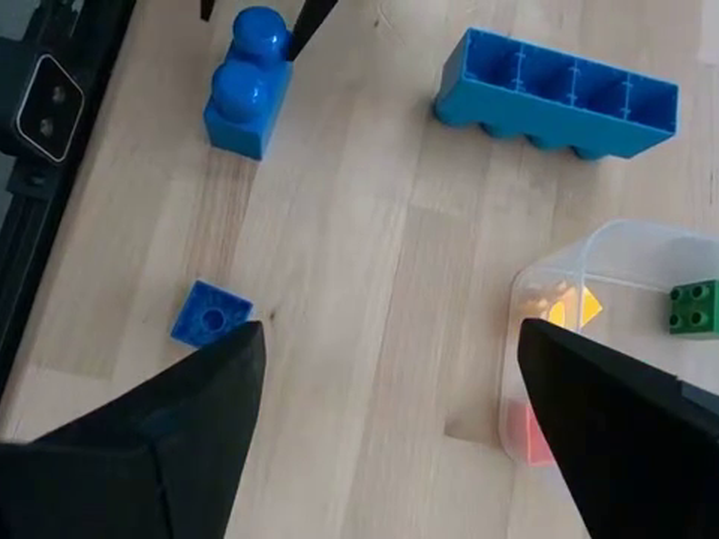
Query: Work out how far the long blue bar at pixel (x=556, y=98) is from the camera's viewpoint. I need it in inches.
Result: 10.7 in
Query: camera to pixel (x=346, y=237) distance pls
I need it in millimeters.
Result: 288 mm
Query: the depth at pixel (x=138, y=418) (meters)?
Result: 0.062 m
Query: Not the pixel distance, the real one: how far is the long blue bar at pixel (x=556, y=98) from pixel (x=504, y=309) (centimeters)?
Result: 12.5 cm
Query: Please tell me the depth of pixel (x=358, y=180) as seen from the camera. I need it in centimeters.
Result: 29.5 cm
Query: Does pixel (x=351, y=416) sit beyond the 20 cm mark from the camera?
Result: yes
